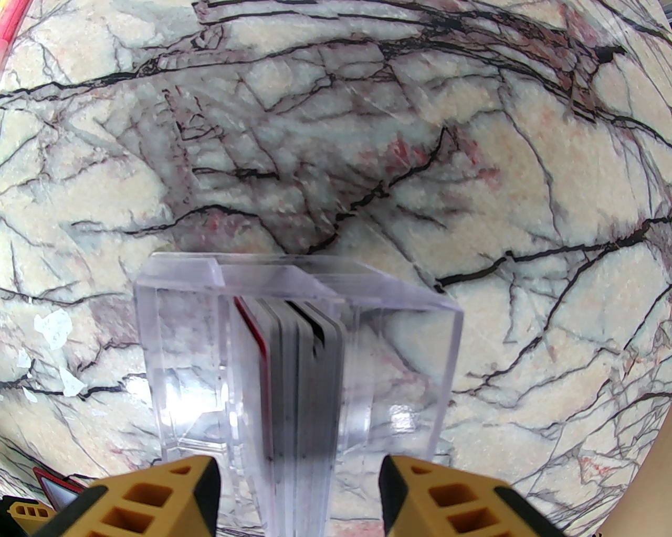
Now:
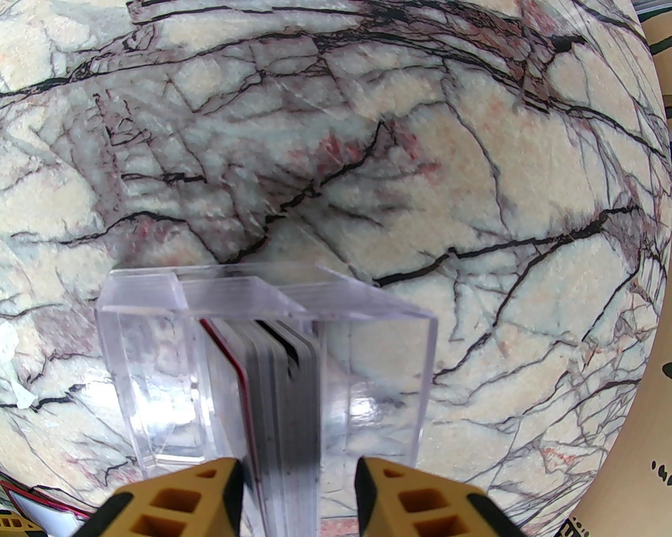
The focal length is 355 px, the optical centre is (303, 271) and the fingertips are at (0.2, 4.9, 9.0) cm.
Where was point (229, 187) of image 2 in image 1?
[301, 185]
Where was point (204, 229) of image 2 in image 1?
[275, 224]
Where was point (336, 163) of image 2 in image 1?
[403, 166]
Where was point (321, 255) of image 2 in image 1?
[388, 253]
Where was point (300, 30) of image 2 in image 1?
[365, 36]
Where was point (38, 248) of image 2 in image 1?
[101, 237]
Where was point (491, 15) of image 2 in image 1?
[539, 27]
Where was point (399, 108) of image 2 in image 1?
[461, 115]
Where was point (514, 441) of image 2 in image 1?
[556, 448]
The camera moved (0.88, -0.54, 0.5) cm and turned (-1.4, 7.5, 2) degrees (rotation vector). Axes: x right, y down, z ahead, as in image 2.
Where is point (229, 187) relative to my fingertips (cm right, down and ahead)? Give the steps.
Match in image 1: (301, 185)
Lens distortion: small, but the shift is too small to rely on once the turn is undone
Depth by eye ≈ 13.7 cm
Right of the camera ≈ -3.0 cm
Down from the camera ≈ -3.4 cm
From the fingertips = (right, down, depth) − fingertips = (-3.0, -3.4, 13.7) − (0.2, 4.9, 9.0) = (-3.2, -8.3, 4.7) cm
Between the fingers? no
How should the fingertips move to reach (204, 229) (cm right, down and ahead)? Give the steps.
Match in image 1: (275, 224)
Lens distortion: small, but the shift is too small to rely on once the turn is undone
Depth by eye ≈ 14.0 cm
Right of the camera = (x − centre x) × depth ÷ focal length = (204 − 303) × 14.0 ÷ 355 = -3.9 cm
Down from the camera = (y − centre y) × depth ÷ focal length = (229 − 271) × 14.0 ÷ 355 = -1.7 cm
From the fingertips = (right, down, depth) − fingertips = (-3.9, -1.7, 14.0) − (0.2, 4.9, 9.0) = (-4.1, -6.6, 5.0) cm
Between the fingers? no
